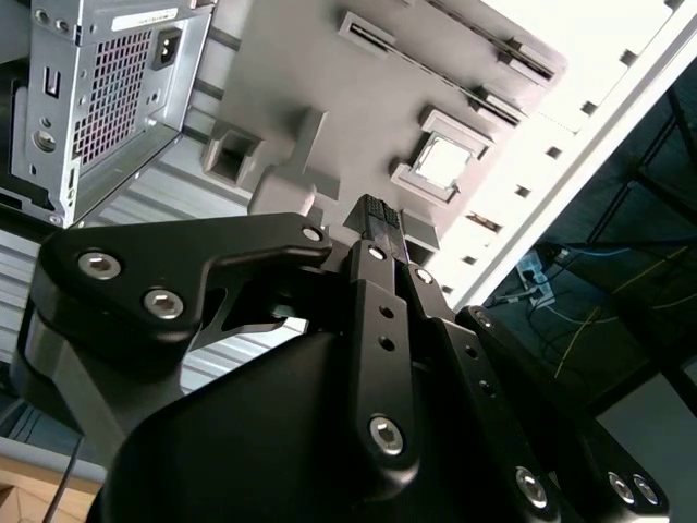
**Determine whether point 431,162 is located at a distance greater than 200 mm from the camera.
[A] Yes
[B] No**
A

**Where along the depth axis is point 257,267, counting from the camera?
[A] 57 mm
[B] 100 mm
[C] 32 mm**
B

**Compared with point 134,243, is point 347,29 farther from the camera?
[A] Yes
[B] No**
A

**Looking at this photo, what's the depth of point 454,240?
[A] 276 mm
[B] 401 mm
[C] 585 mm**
B

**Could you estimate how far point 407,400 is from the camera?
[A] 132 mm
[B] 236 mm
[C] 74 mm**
C

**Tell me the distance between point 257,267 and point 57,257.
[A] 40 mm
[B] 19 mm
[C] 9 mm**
A

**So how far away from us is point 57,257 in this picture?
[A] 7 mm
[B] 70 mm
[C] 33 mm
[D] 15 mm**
B

